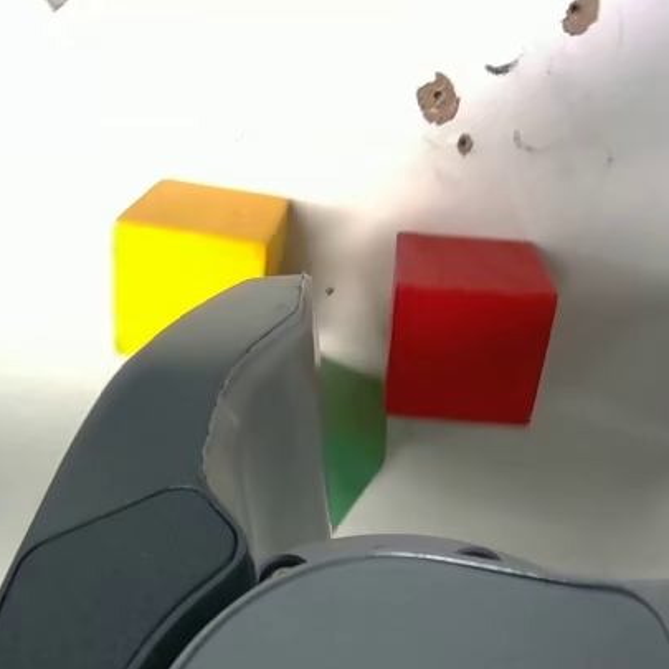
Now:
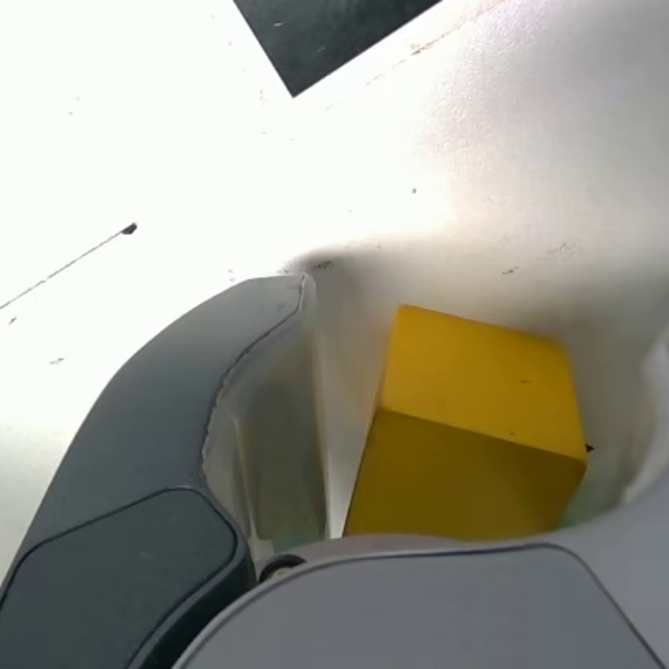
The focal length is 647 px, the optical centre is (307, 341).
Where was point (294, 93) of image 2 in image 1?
[56, 6]
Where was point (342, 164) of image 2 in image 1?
[99, 64]
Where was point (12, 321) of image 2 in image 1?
out of view
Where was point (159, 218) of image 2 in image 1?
out of view
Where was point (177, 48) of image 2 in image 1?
out of view
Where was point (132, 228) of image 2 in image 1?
out of view
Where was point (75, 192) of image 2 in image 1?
out of view
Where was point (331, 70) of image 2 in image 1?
out of view
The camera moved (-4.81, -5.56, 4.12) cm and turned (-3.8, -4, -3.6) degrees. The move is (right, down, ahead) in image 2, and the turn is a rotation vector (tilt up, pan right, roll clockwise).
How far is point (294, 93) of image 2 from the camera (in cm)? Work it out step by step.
Same point in image 1: (56, 6)
Lens distortion: small
Without the rotation = (56, 6) rotated by (3.8, 4, 3.6) degrees = (121, -56)
Disparity in x = 121 - 294 = -173 px
Pixels from centre = 121 - 307 = -186 px
Depth = (focal length × move right - pixels from centre × move ahead) / disparity = (647 × (-4.81) - (-186) × 4.12) / (-173) = (-3112.07 - (-766.32)) / (-173) = -2345.75 / (-173) = 13.6 cm
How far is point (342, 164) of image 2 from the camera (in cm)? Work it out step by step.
Same point in image 1: (99, 64)
Lens distortion: small
Without the rotation = (99, 64) rotated by (3.8, 4, 3.6) degrees = (161, 6)
Disparity in x = 161 - 342 = -181 px
Pixels from centre = 161 - 307 = -146 px
Depth = (focal length × move right - pixels from centre × move ahead) / disparity = (647 × (-4.81) - (-146) × 4.12) / (-181) = (-3112.07 - (-601.52)) / (-181) = -2510.55 / (-181) = 13.9 cm
